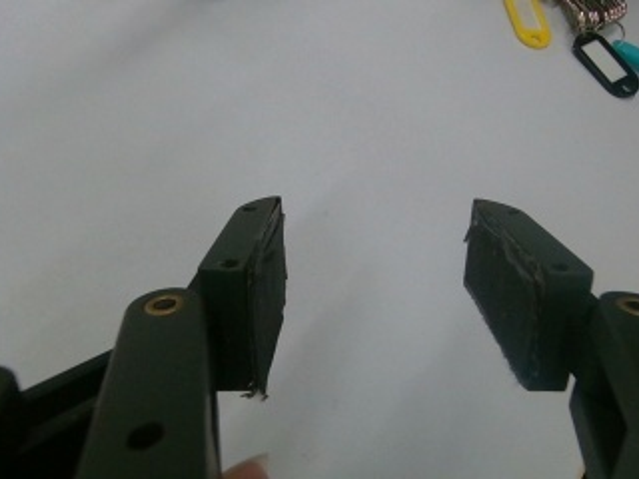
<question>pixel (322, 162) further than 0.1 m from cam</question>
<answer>yes</answer>
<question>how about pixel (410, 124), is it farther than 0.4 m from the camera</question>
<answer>no</answer>
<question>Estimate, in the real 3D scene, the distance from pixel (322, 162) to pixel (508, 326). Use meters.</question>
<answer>0.125 m</answer>
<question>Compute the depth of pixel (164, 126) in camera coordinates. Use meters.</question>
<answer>0.194 m</answer>
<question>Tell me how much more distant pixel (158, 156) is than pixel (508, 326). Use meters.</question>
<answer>0.099 m</answer>
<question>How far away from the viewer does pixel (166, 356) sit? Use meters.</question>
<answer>0.065 m</answer>
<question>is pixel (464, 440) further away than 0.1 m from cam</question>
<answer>yes</answer>
